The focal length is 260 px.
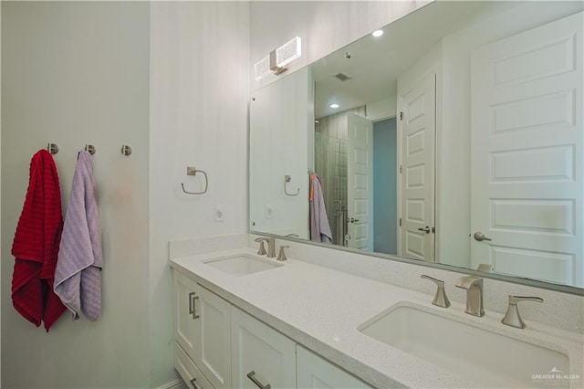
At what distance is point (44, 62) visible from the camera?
4.86 ft

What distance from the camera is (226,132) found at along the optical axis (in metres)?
1.80

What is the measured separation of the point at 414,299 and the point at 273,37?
1.76 metres

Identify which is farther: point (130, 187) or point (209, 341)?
point (130, 187)

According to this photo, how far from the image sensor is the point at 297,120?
5.48 feet

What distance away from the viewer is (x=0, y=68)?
1.46 m

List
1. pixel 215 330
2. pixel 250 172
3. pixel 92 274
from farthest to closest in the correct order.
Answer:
pixel 250 172
pixel 92 274
pixel 215 330

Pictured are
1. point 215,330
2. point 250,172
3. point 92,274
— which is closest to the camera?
point 215,330

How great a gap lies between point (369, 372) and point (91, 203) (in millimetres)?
1540

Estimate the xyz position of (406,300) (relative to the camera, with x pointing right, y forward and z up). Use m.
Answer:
(0.41, 0.93, -0.38)

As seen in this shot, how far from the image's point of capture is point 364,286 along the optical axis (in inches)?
42.6

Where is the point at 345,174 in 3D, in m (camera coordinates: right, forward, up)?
(0.29, 1.43, 0.11)

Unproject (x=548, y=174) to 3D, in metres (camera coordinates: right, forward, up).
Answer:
(0.77, 0.78, 0.06)

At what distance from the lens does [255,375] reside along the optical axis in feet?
2.99

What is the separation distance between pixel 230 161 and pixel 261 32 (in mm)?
946

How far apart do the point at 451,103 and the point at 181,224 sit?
1.52 m

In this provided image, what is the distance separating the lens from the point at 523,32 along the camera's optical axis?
0.84 metres

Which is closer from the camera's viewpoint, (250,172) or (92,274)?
(92,274)

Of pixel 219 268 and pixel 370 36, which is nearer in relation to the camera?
pixel 370 36

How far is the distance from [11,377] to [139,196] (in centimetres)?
127

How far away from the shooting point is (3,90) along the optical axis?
148cm

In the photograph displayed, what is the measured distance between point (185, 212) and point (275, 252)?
608mm

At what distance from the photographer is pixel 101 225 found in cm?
149
